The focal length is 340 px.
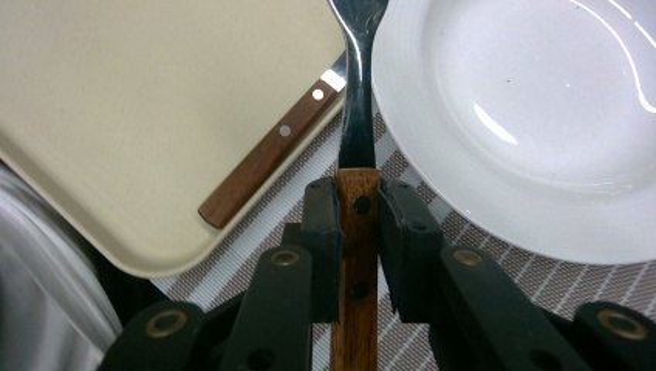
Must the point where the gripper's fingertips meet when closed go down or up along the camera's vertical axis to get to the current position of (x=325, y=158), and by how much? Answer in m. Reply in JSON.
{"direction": "up", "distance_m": 0.024}

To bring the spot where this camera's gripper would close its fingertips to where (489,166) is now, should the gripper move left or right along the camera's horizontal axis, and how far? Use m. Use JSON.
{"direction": "right", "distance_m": 0.074}

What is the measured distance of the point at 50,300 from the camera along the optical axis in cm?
18.3

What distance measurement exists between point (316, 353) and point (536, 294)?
0.122 m

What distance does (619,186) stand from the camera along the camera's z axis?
0.169 m

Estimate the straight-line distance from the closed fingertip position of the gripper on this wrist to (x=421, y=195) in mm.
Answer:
88

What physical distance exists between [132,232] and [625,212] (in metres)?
0.248

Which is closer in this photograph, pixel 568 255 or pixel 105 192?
pixel 568 255

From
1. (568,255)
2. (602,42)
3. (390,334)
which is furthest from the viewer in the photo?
(602,42)

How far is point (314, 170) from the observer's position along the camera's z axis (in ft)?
0.616

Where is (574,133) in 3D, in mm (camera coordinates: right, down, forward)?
(140, -30, 188)

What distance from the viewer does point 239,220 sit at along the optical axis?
17.1cm

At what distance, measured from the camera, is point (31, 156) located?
184mm

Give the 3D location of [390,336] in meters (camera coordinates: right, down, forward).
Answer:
(0.033, 0.078, 0.174)

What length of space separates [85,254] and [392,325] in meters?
0.172

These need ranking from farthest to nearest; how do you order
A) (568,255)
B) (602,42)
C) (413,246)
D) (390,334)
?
(602,42) → (390,334) → (568,255) → (413,246)

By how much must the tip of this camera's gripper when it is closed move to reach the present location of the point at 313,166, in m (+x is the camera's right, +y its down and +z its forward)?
(-0.016, -0.019, 0.076)

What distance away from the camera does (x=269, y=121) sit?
0.191 meters

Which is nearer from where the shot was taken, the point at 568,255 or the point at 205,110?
the point at 568,255

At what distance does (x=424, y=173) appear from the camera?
0.503ft

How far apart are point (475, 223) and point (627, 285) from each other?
10.9 cm

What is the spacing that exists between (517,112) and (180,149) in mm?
191

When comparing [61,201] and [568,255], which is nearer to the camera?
[568,255]

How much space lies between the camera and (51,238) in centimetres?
18.5

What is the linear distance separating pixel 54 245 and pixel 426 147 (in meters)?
0.206

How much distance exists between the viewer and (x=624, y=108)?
0.188m

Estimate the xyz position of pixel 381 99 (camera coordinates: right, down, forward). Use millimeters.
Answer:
(26, -41, 160)
